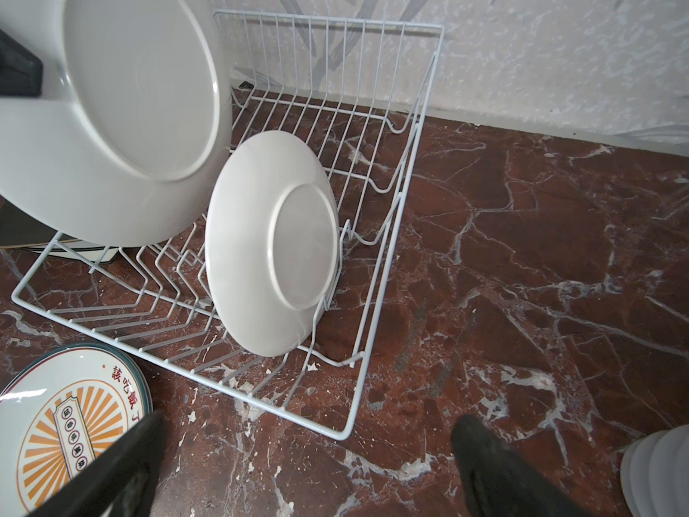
Scanning this image left to right, as in English, would you reach the sunburst plate near 50,434 before or after the centre?
Answer: Before.
Assuming x increases rightward, does the round white plate near 103,125 have a smaller x-coordinate than the image's centre pixel?
Answer: Yes.
